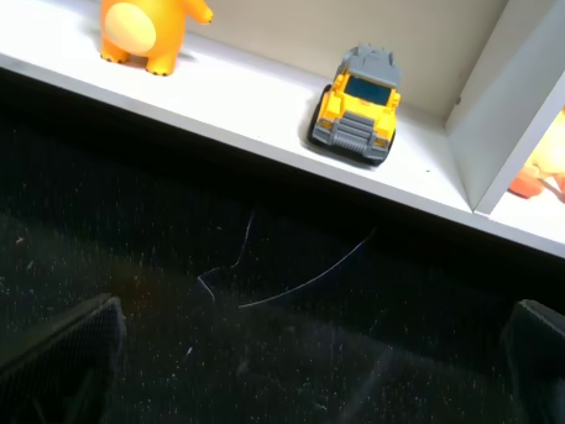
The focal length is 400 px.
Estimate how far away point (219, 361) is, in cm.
24.9
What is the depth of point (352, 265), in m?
0.355
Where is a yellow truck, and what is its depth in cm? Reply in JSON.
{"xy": [352, 121], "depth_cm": 28.3}
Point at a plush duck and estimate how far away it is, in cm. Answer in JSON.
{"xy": [550, 160], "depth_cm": 35.2}
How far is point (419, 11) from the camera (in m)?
0.402
